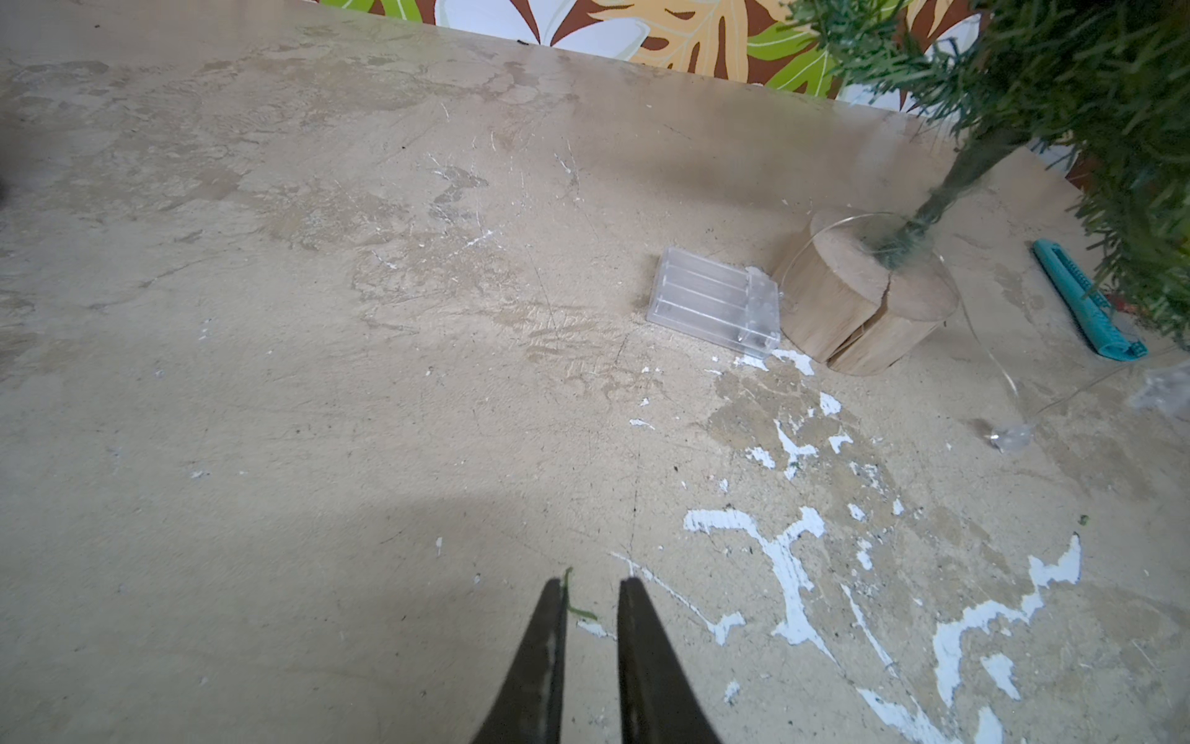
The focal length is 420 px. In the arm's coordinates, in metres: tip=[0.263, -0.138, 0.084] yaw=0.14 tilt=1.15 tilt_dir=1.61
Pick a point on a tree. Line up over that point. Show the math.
Tree: at (1072, 70)
Spot straight below the gripper: (550, 647)
Offset right in the picture ≈ 0.165 m
Offset up in the picture ≈ 0.156 m
Picture right, in the arm's axes = (cos(yaw), sin(yaw)) = (cos(0.14), sin(0.14)) = (0.990, 0.140)
Picture up, in the arm's axes = (-sin(yaw), cos(yaw)) = (-0.140, 0.990)
Move = offset right × picture right + offset up × picture up = 0.165 × (0.990, 0.140) + 0.156 × (-0.140, 0.990) = (0.142, 0.178) m
Target = tip + move = (0.263, -0.138) + (0.142, 0.178) = (0.405, 0.040) m
Length of the move = √(0.142² + 0.178²) = 0.228 m
Lined up already (within 0.02 m)? 0.228 ≥ 0.02, so no
